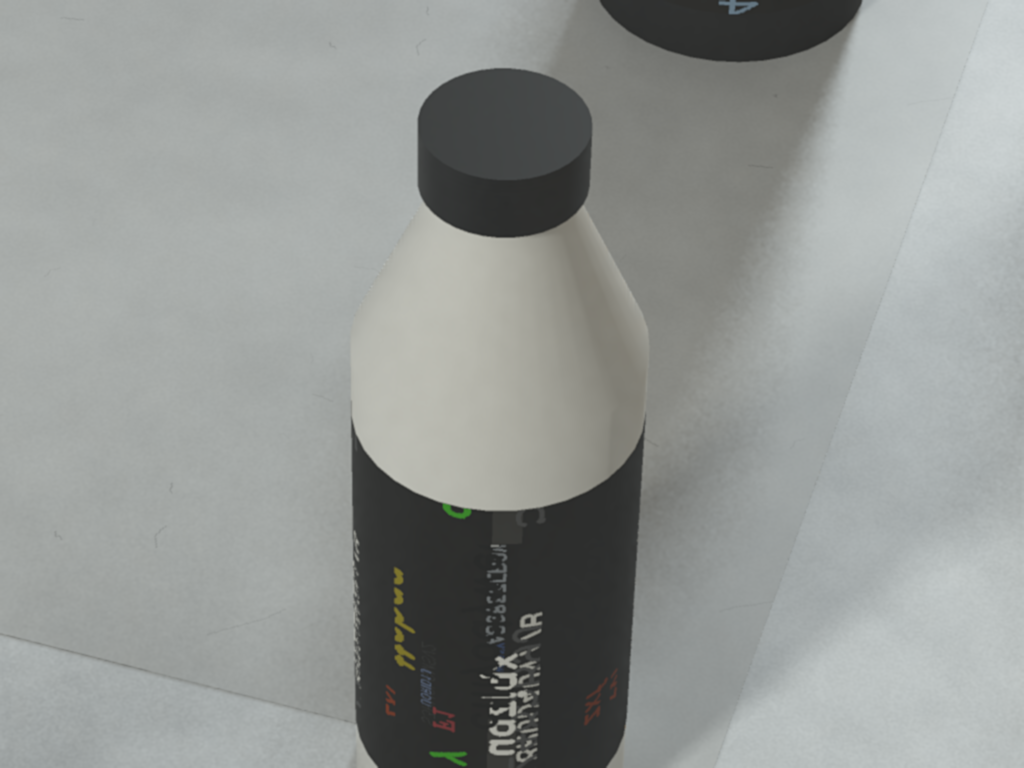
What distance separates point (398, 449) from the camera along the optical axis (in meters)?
0.656

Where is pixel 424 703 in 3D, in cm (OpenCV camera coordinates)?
(-1.7, 6.1, 69.8)

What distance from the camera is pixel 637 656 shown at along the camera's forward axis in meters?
0.766

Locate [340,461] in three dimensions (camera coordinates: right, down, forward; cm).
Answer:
(-3.8, 1.7, 80.6)

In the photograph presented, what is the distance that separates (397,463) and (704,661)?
0.427 ft

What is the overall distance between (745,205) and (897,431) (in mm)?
81

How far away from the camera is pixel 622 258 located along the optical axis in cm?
85.6

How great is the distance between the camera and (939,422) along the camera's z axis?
819 mm

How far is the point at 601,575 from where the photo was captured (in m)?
0.681

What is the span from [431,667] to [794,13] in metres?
0.270

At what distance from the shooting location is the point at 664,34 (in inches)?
35.79

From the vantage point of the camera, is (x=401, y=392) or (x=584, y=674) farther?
(x=584, y=674)

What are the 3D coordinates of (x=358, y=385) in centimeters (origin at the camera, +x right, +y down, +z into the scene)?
(-2.7, 0.0, 66.0)

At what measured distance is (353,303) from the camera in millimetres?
843

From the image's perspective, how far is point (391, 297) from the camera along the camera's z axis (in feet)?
2.131

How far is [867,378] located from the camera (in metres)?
0.829

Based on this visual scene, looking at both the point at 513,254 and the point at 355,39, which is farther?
the point at 355,39

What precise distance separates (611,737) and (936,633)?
89 millimetres

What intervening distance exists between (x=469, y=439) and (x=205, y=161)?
24.9 cm

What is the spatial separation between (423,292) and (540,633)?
0.076m

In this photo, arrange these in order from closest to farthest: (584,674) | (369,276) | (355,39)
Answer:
(584,674) < (369,276) < (355,39)

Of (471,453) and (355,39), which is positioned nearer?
(471,453)

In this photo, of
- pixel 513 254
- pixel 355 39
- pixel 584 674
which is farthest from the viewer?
pixel 355 39
